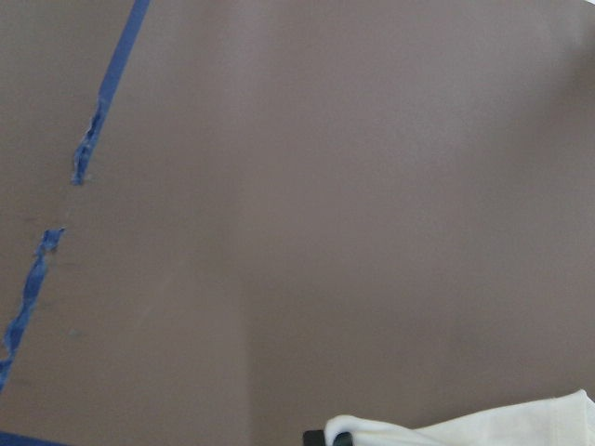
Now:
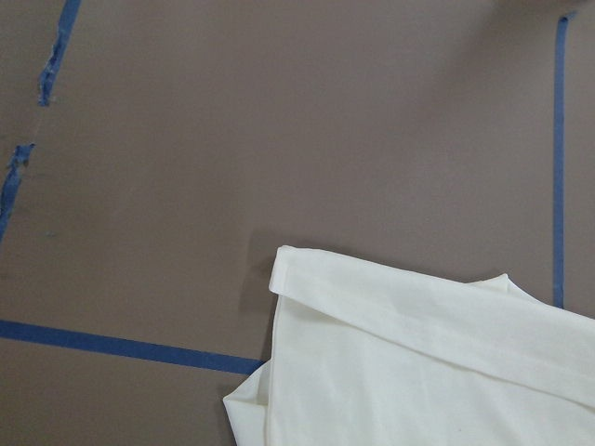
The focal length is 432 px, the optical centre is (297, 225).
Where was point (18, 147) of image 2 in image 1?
[46, 232]
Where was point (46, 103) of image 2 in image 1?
[80, 182]
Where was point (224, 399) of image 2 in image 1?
out of view
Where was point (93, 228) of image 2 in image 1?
[121, 327]
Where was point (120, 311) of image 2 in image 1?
[145, 427]
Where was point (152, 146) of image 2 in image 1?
[192, 233]
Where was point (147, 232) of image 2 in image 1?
[180, 334]
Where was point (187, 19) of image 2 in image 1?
[236, 89]
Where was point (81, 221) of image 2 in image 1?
[109, 319]
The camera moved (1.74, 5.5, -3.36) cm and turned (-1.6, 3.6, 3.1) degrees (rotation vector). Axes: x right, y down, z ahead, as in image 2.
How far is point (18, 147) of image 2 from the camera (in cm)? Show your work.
In image 1: (46, 232)
Lens distortion: small
Without the rotation = (46, 232) rotated by (1.6, -3.6, -3.1) degrees = (9, 235)
Disparity in y = 235 - 147 = 88 px
Pixels from centre = 235 - 225 = 10 px
Depth = (focal length · move down - pixels from centre · move ahead) / disparity = (432 · 5.5 - 10 · (-3.36)) / 88 = (2376 - (-33.6)) / 88 = 2409.6 / 88 = 27.4 cm
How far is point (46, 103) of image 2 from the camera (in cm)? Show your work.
In image 1: (80, 182)
Lens distortion: small
Without the rotation = (80, 182) rotated by (1.6, -3.6, -3.1) degrees = (42, 181)
Disparity in y = 181 - 103 = 78 px
Pixels from centre = 181 - 225 = -44 px
Depth = (focal length · move down - pixels from centre · move ahead) / disparity = (432 · 5.5 - (-44) · (-3.36)) / 78 = (2376 - 147.84) / 78 = 2228.16 / 78 = 28.6 cm
